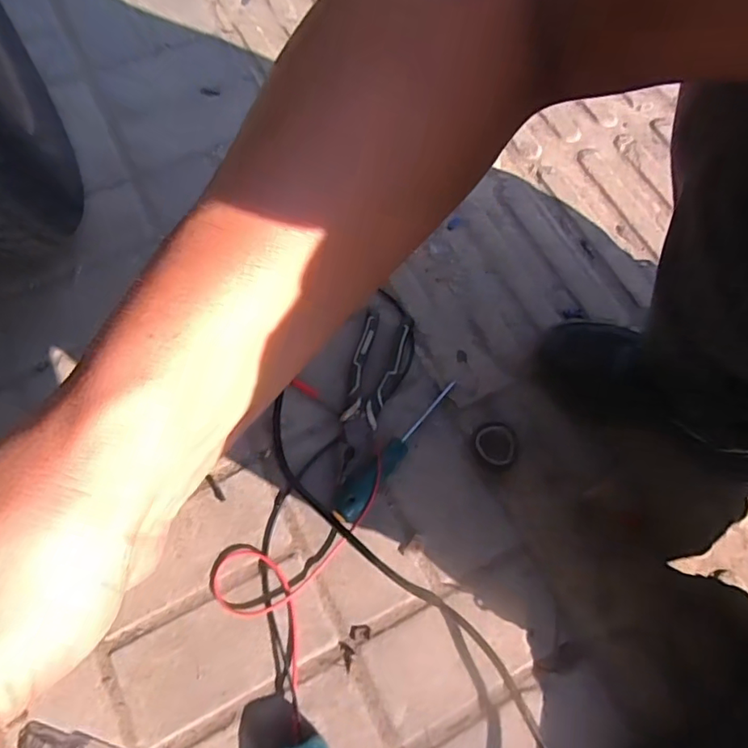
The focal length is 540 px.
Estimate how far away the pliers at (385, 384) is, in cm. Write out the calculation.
Opposite edges: (392, 299), (345, 440)
True size across the view ≈ 15.8 cm
Size in the image = √((392 - 345)² + (440 - 299)²) = 149 px
Distance = focal length × true size / size in the image = 540 × 15.8 / 149 = 57.3 cm
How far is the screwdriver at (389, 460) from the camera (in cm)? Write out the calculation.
Opposite edges: (454, 381), (345, 521)
True size across the view ≈ 18.3 cm
Size in the image = √((454 - 345)² + (521 - 381)²) = 177 px
Distance = focal length × true size / size in the image = 540 × 18.3 / 177 = 55.8 cm
